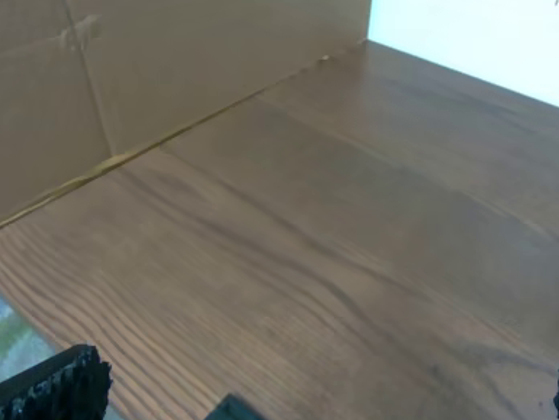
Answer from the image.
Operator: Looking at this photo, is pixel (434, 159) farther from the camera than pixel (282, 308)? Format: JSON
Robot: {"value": true}
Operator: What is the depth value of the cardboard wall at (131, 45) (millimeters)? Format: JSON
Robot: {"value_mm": 596}
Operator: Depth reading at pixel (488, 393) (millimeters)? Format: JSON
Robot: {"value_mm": 404}
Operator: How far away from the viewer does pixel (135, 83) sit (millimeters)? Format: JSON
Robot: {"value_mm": 625}
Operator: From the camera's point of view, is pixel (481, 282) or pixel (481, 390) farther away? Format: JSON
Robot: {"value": "pixel (481, 282)"}
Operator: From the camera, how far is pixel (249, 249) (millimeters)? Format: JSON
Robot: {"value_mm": 546}
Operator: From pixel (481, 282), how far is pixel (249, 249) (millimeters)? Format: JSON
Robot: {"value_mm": 262}
